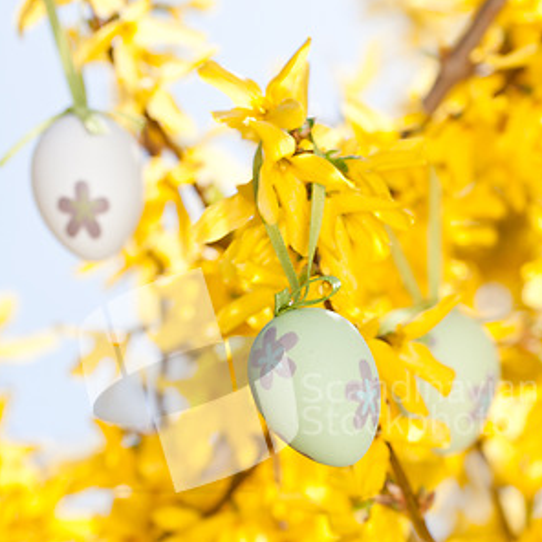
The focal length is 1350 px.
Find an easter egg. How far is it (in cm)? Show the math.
Position in the image: (317, 385)
Endpoints: (284, 312), (350, 464)
Span in pixels = √((350 − 284)² + (464 − 312)²) = 166 px
True span ≈ 6.0 cm
Depth = focal length × true span / span in pixels = 1350 × 6.0 / 166 = 48.8 cm
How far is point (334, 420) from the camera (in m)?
0.487
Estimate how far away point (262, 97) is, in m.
0.507
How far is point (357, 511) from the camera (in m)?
0.598
